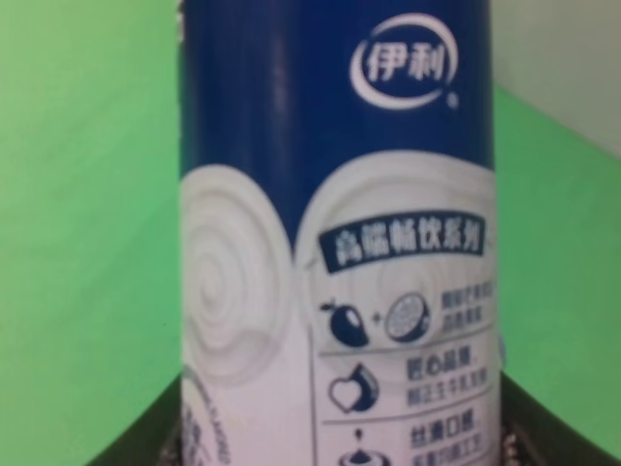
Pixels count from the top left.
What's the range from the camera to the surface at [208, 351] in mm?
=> 87 mm
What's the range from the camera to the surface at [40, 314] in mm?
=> 358 mm
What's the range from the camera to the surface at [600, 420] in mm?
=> 89 mm
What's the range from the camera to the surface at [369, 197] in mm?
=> 79 mm
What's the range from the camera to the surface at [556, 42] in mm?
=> 421 mm
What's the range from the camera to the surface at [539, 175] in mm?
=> 477 mm
